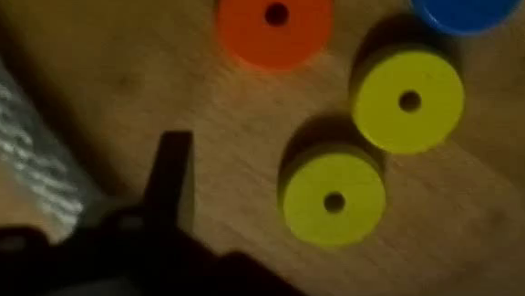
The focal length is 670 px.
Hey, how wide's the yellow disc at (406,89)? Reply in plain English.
3.5 cm, roughly.
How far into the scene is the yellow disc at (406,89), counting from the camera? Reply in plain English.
About 20.9 cm.
